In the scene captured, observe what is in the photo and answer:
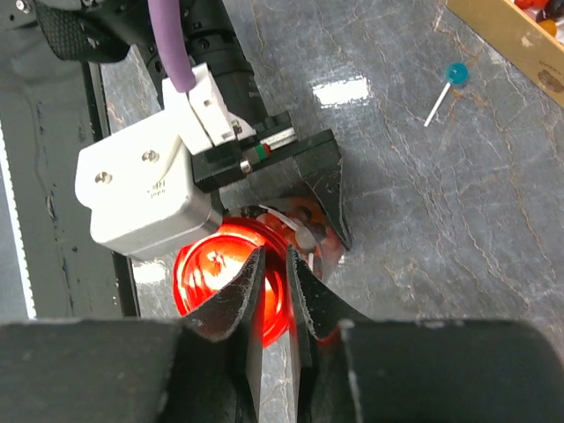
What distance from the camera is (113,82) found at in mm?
322

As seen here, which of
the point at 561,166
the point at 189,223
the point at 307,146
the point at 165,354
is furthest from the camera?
the point at 561,166

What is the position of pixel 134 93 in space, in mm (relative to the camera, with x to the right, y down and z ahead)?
(-135, -109, 316)

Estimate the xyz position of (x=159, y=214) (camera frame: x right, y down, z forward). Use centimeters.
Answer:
(-3.8, 0.1, 11.0)

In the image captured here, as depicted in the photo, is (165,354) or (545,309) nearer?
(165,354)

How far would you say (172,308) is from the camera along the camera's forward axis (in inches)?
12.78

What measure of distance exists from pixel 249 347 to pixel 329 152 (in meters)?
0.106

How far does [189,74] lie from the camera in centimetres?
10.8

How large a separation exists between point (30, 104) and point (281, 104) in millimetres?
269

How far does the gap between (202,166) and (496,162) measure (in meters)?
0.216

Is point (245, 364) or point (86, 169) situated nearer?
point (245, 364)

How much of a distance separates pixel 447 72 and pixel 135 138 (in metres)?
0.211

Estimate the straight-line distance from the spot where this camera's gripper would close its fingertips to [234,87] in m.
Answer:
0.098

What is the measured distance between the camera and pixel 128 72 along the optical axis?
12.44 inches

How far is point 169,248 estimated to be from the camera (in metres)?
0.130

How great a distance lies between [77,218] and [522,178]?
0.387 m

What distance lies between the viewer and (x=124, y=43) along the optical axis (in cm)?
15.7

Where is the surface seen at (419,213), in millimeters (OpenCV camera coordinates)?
(103, 1, 254)

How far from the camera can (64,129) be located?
13.43 inches

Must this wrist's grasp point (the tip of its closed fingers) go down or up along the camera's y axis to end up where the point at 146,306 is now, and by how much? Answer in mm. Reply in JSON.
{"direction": "down", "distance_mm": 71}

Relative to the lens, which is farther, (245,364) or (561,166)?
(561,166)

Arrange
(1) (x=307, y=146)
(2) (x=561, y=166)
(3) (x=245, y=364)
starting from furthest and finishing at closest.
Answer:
(2) (x=561, y=166) > (1) (x=307, y=146) > (3) (x=245, y=364)

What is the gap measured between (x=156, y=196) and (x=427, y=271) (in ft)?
0.703

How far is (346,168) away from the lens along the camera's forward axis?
26.7 cm

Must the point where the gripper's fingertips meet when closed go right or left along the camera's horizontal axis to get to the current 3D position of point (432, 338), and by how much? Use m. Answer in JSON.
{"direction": "right", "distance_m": 0.017}

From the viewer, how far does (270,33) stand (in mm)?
274

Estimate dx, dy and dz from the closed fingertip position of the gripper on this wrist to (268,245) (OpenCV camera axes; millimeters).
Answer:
(-4, -6, 5)
